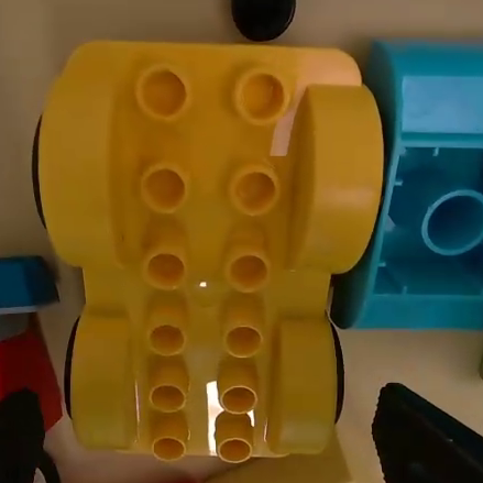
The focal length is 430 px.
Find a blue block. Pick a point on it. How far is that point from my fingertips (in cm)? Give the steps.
Where the fingertips would meet: pixel (209, 410), depth ≈ 9.5 cm
Blue block: pixel (447, 307), depth ≈ 9.3 cm
Forward = object depth - fingertip depth = 9.3 - 9.5 = -0.2 cm
Right of the fingertips ≈ 5.2 cm
Down from the fingertips ≈ -2.3 cm
Straight-line distance = √(forward² + right² + down²) = √((-0.2)² + 5.2² + (-2.3)²) = 5.7 cm
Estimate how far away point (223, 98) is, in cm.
7.7
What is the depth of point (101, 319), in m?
0.09
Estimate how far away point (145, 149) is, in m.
0.08
